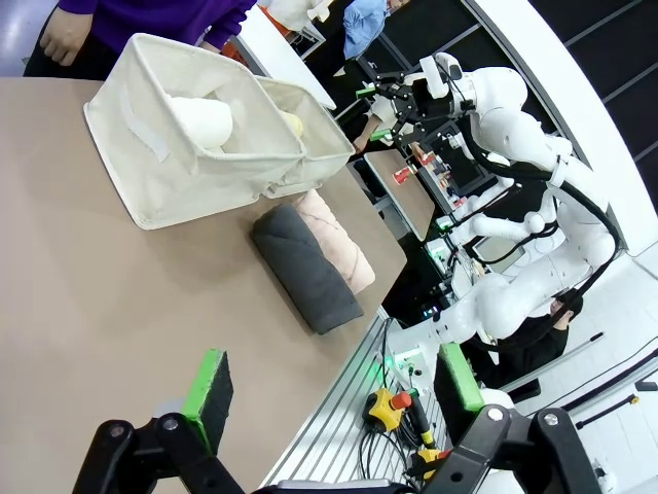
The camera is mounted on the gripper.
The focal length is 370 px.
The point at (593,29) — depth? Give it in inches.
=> 116.8
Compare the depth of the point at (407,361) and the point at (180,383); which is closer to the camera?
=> point at (180,383)
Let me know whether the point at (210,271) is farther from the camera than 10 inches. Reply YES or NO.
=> YES
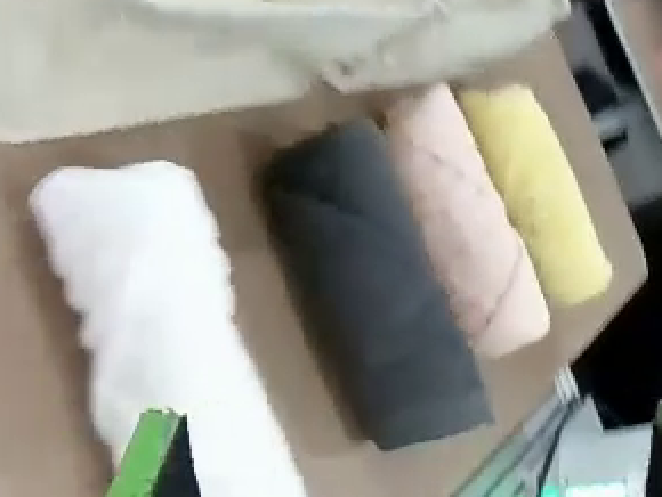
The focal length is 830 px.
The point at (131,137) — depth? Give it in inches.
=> 18.8
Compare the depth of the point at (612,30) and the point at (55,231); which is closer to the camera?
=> point at (55,231)
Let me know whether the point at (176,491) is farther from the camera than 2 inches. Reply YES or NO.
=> YES
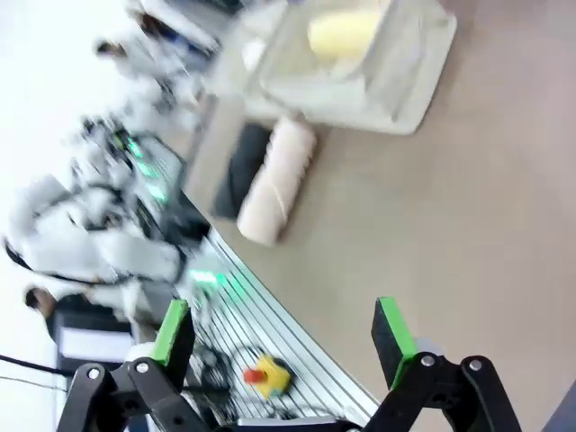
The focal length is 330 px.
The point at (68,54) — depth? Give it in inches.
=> 130.1
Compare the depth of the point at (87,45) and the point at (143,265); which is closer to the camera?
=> point at (143,265)
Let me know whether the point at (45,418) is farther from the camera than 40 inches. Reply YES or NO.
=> YES
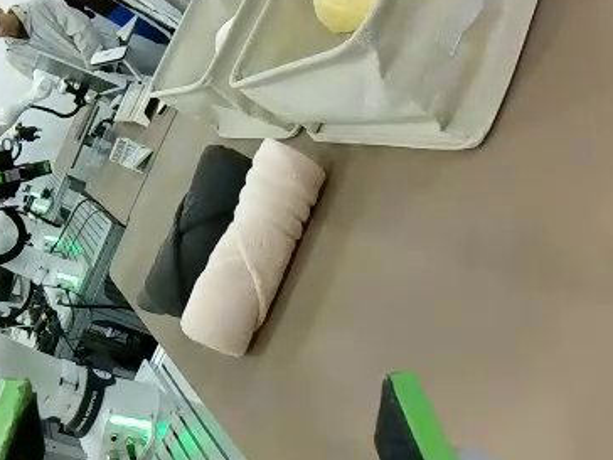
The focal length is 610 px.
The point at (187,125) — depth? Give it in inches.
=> 43.5
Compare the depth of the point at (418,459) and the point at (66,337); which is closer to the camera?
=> point at (418,459)
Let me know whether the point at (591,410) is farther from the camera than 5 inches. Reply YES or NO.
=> YES
